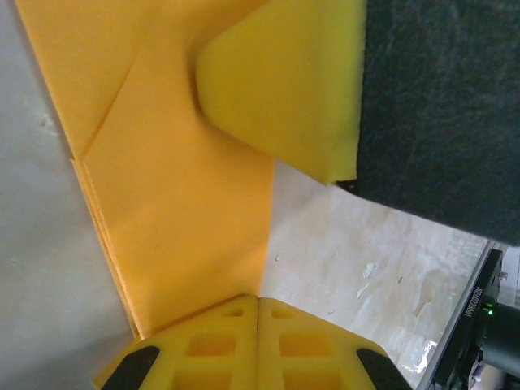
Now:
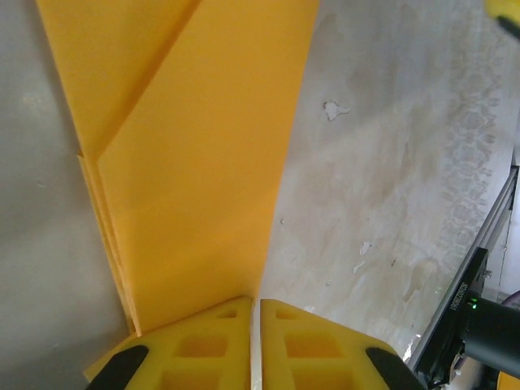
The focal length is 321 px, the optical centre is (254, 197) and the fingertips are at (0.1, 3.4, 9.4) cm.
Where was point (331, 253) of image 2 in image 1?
[333, 281]
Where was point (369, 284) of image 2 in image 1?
[375, 305]
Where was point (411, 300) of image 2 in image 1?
[422, 313]
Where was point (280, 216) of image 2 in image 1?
[275, 254]
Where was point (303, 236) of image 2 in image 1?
[301, 270]
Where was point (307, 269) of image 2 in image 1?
[307, 301]
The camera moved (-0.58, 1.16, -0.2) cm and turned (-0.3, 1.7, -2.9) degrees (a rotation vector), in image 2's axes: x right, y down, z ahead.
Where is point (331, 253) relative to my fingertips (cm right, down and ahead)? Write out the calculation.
Match in image 1: (333, 281)
Lens distortion: small
Without the rotation = (333, 281) rotated by (0.3, -1.7, 2.9) degrees = (319, 282)
Parallax in y = 282 - 253 = 29 px
Pixels from centre = 282 - 197 = 85 px
Depth = (focal length · move down - pixels from centre · move ahead) / parallax = (321 · 1.16 - 85 · (-0.2)) / 29 = (372.36 - (-17)) / 29 = 389.36 / 29 = 13.4 cm
Right of the camera = (x - centre x) · depth / focal length = (331 - 254) · 13.4 / 321 = 3.2 cm
Down from the camera = (y - centre y) · depth / focal length = (253 - 197) · 13.4 / 321 = 2.3 cm
From the fingertips = (right, down, depth) - fingertips = (3.2, 2.3, 13.4) - (0.1, 3.4, 9.4) = (3.1, -1.1, 4.0) cm
Would closing now pinch that exact spot? no
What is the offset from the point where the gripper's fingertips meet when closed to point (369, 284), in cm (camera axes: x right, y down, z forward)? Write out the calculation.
Match in image 1: (375, 305)
Lens distortion: small
Without the rotation = (375, 305) rotated by (0.3, -1.7, 2.9) degrees = (359, 308)
Parallax in y = 308 - 284 = 24 px
Pixels from centre = 308 - 197 = 111 px
Depth = (focal length · move down - pixels from centre · move ahead) / parallax = (321 · 1.16 - 111 · (-0.2)) / 24 = (372.36 - (-22.2)) / 24 = 394.56 / 24 = 16.4 cm
Right of the camera = (x - centre x) · depth / focal length = (369 - 254) · 16.4 / 321 = 5.9 cm
Down from the camera = (y - centre y) · depth / focal length = (284 - 197) · 16.4 / 321 = 4.4 cm
From the fingertips = (right, down, depth) - fingertips = (5.9, 4.4, 16.4) - (0.1, 3.4, 9.4) = (5.8, 1.0, 7.0) cm
Would closing now pinch that exact spot? no
